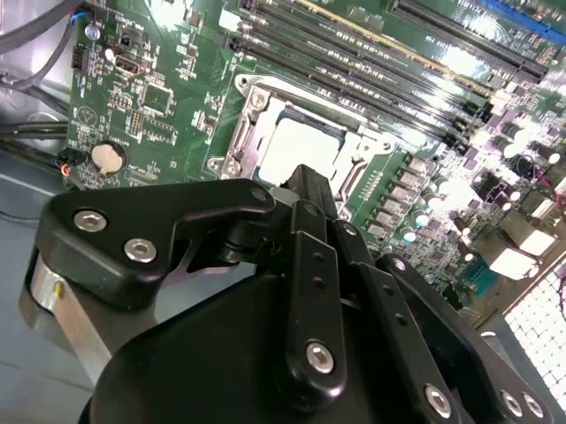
Q: Work out how far pixel (359, 51) is from the camera's viewpoint. Measure in centimeters.
A: Seen from the camera, pixel (359, 51) lies at a depth of 18.9 centimetres.
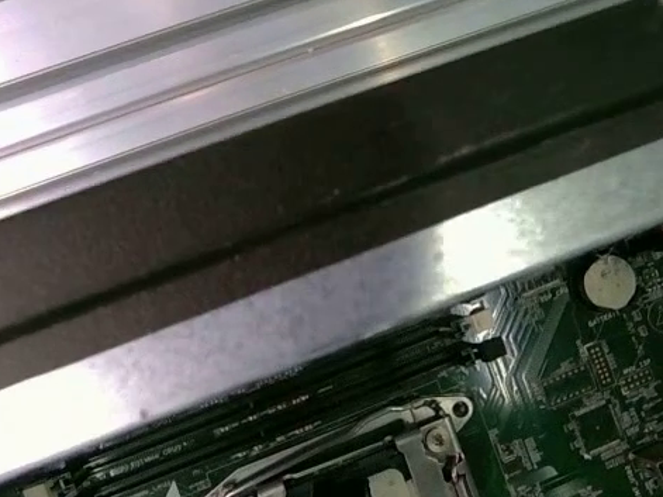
Q: Work out how far pixel (127, 13) is from the camera's viewpoint. Measure in centimeters.
A: Seen from the camera, pixel (127, 13) lies at a depth of 21.4 centimetres.
